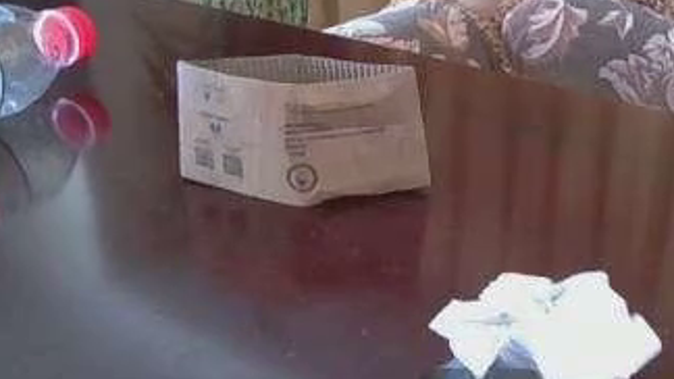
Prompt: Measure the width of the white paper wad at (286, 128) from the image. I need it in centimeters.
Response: 6.3 cm

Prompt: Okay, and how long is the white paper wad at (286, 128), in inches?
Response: 4.2 in

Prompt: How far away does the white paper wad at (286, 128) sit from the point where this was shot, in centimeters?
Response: 33.1 cm

